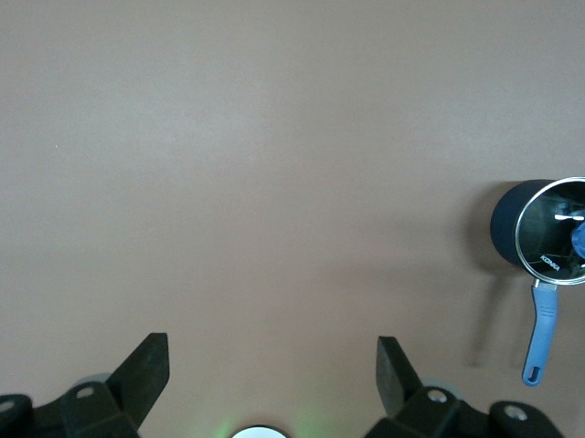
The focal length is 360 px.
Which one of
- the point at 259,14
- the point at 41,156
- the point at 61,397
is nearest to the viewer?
the point at 61,397

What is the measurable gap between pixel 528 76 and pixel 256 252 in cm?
55.7

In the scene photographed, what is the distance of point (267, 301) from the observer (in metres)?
0.657

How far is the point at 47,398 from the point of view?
0.691 metres

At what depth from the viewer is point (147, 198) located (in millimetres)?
631

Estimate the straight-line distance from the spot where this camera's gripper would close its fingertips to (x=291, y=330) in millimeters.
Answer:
520

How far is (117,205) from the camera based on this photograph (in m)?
0.633

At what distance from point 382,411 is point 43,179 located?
768mm

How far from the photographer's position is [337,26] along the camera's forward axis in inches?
23.02

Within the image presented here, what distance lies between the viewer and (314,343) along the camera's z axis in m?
0.668

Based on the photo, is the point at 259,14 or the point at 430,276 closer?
the point at 259,14

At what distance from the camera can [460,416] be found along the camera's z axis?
100 millimetres

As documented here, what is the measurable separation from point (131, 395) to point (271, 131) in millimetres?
538

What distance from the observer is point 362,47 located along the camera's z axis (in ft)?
1.934

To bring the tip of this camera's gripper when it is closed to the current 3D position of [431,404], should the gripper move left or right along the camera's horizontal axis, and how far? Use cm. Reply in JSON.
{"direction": "right", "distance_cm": 5.0}

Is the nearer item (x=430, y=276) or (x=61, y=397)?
(x=61, y=397)

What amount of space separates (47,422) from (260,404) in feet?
2.168

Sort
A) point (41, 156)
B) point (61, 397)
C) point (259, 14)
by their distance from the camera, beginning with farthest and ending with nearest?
point (41, 156) > point (259, 14) > point (61, 397)

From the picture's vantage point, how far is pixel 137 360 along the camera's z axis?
0.125 m

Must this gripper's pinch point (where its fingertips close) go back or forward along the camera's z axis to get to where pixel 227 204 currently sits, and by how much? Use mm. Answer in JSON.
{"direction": "forward", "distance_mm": 467}

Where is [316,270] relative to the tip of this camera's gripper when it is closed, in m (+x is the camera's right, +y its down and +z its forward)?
(0.049, 0.025, 0.483)

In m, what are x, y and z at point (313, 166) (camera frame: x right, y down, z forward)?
(0.032, -0.099, 0.619)

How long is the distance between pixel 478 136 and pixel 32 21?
0.779m

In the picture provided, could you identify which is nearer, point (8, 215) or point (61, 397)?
point (61, 397)

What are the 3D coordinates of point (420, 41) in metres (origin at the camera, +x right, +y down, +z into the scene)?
(0.210, -0.303, 0.587)

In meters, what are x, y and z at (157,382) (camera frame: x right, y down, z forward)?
(-0.055, 0.064, 0.141)

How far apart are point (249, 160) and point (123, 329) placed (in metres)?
0.402
